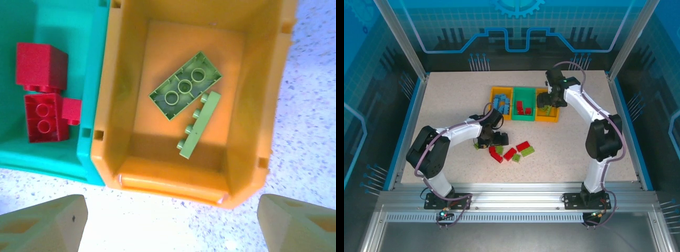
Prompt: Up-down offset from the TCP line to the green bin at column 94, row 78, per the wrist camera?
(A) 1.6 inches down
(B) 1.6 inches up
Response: B

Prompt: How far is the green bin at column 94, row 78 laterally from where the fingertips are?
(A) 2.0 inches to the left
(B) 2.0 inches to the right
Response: A

